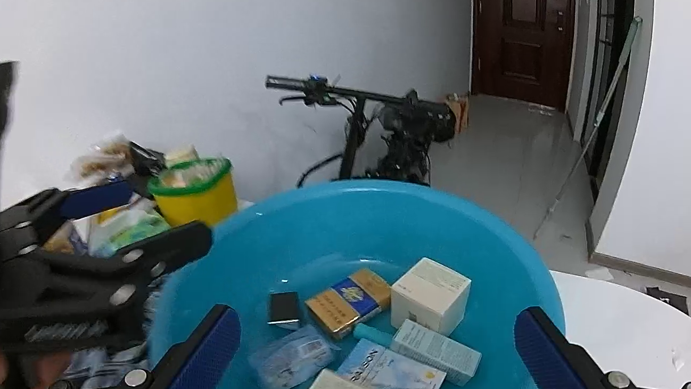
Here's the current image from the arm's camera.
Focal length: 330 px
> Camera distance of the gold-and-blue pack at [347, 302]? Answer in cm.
33.3 cm
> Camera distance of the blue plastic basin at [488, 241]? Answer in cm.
31.4 cm
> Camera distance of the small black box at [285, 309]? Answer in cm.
31.6 cm
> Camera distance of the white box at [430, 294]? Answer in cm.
29.1 cm
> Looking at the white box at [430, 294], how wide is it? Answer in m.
0.074 m
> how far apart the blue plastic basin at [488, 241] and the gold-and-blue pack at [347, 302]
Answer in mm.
158 mm
